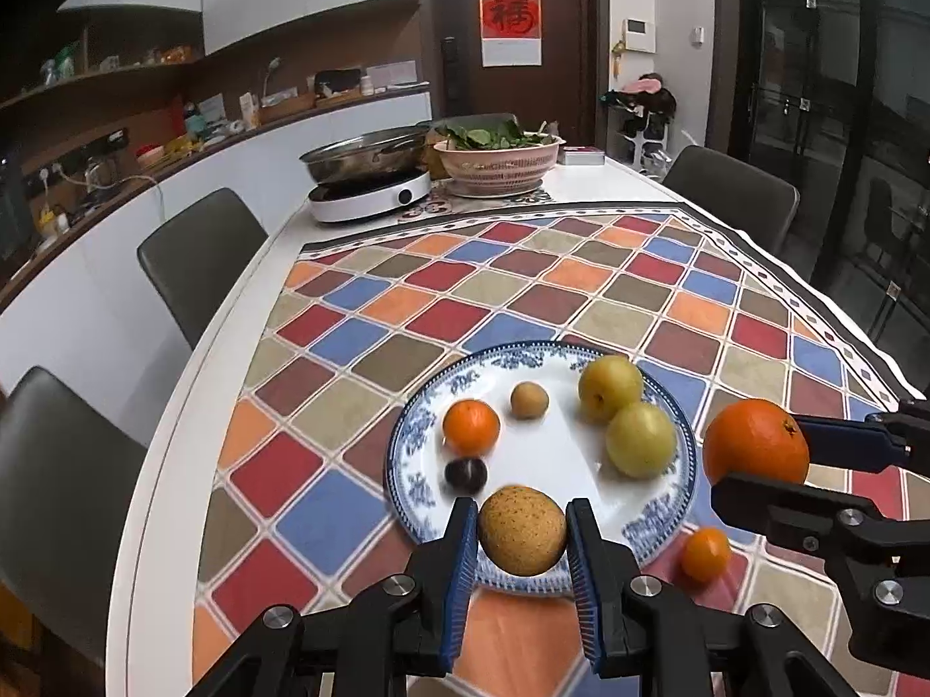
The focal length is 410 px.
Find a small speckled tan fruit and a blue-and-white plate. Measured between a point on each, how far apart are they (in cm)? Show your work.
Small speckled tan fruit: at (520, 523), depth ≈ 10.6 cm
Blue-and-white plate: at (557, 454), depth ≈ 28.6 cm
Offset in the image plane ≈ 2.6 cm
Depth offset = 28.6 - 10.6 = 18.0 cm
Distance = sqrt(offset in the image plane^2 + depth offset^2) = sqrt(2.6^2 + 18.0^2) = 18.2 cm
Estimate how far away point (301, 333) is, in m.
0.41
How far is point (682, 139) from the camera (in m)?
1.64
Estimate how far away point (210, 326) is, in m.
0.45
